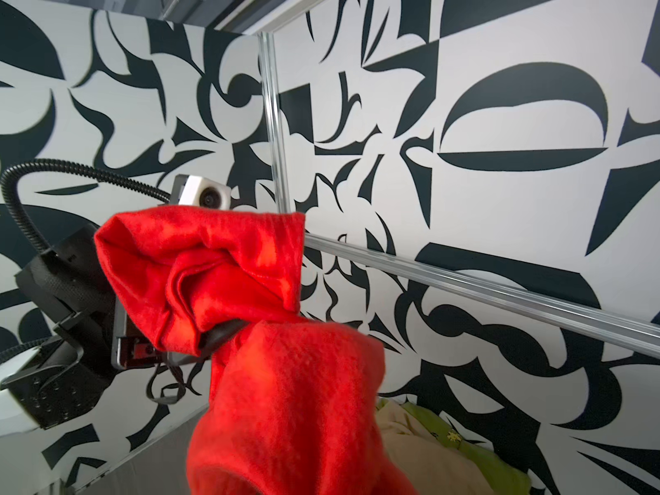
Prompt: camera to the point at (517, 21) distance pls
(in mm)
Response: Around 415 millimeters.

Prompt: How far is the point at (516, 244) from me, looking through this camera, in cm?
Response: Maybe 49.6 centimeters.

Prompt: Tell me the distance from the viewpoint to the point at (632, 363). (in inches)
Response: About 17.1 inches from the camera.

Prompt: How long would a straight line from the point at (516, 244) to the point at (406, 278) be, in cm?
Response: Roughly 23.4 centimeters in a straight line.

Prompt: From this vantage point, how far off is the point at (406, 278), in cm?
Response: Close to 67.5 centimeters.

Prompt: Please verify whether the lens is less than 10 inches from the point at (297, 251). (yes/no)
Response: Yes.

